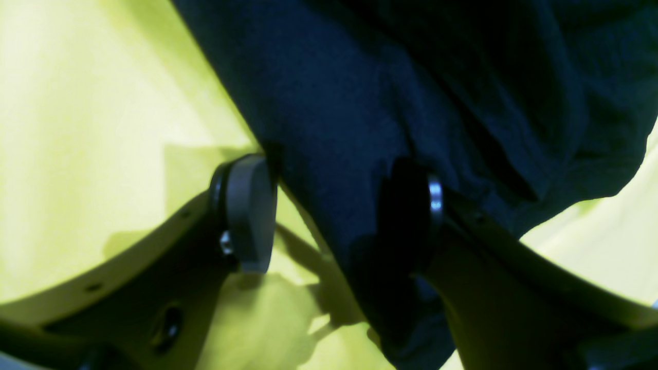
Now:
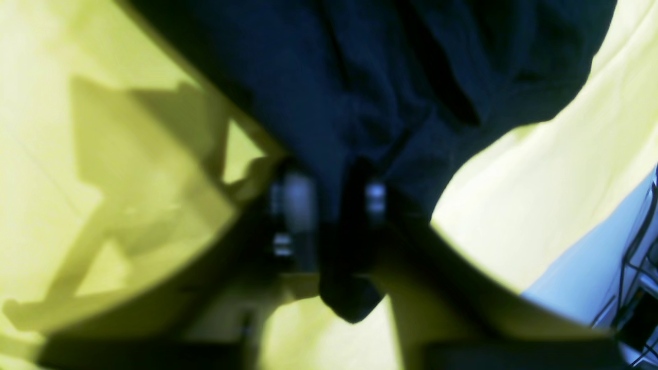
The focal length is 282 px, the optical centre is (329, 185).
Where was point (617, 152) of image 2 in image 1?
out of view
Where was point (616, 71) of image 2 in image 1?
out of view
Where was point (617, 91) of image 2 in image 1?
out of view
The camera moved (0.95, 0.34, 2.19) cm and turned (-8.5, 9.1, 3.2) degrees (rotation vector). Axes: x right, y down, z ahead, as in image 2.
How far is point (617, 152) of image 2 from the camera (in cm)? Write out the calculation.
In image 1: out of view, so can't triangulate
Estimated depth ≈ 28.8 cm
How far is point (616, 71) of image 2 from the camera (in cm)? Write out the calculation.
In image 1: out of view, so can't triangulate
Estimated depth ≈ 21.3 cm
